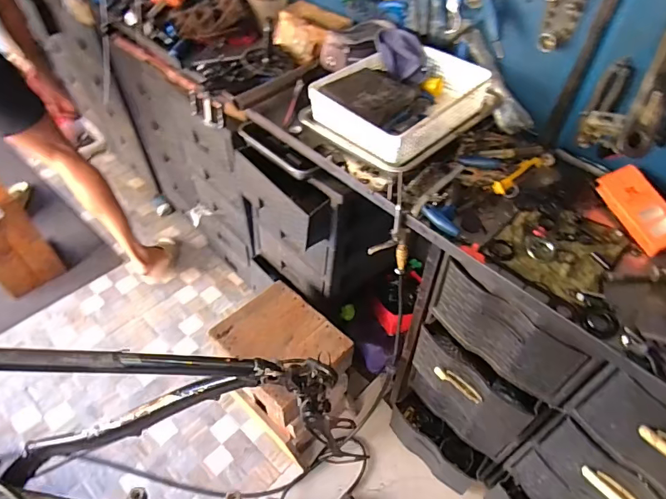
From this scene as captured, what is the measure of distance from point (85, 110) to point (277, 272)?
4.498 ft

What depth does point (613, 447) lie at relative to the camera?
0.767 meters

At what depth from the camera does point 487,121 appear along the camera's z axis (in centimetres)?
102.7

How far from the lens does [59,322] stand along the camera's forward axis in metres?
1.639

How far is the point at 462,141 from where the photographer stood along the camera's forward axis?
3.118 ft

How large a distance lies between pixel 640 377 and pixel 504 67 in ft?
2.276

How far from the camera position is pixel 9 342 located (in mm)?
1594

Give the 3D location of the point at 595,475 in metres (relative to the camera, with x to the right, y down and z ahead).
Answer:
(0.516, 0.445, 0.815)

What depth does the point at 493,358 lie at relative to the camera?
2.948ft

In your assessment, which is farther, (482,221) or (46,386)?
(46,386)

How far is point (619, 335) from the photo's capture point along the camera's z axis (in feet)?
2.175

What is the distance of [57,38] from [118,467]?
61.58 inches

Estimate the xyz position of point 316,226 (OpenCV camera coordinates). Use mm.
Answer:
(-40, -58, 1142)

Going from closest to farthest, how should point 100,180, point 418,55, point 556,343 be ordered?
point 556,343, point 418,55, point 100,180

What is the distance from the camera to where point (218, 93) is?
3.548ft

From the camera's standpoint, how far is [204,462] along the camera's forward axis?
135.0 cm

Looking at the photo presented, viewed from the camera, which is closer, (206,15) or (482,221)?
(482,221)

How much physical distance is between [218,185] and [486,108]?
0.884 meters

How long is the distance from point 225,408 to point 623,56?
4.602 feet

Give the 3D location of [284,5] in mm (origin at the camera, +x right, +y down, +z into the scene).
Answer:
(-135, -695, 1262)

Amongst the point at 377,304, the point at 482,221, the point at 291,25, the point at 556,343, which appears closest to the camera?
the point at 556,343

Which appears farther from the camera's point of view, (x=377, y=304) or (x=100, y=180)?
(x=100, y=180)

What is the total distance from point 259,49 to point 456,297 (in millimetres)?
778
